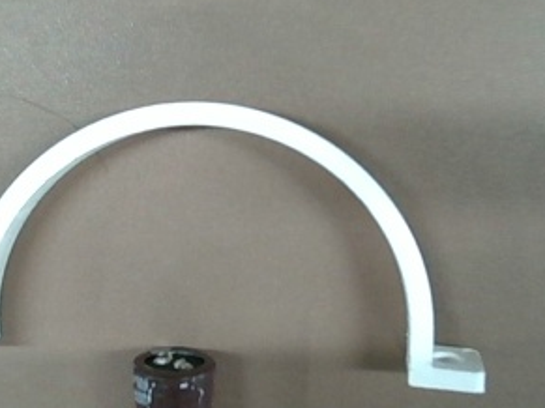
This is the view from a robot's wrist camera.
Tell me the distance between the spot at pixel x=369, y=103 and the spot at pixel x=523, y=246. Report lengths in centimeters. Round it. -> 7 cm
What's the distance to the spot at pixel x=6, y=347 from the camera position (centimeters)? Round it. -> 26 cm
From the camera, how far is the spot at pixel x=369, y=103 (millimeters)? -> 254 mm
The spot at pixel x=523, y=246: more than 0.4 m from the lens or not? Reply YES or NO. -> NO
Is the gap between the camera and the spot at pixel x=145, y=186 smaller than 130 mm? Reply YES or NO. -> NO
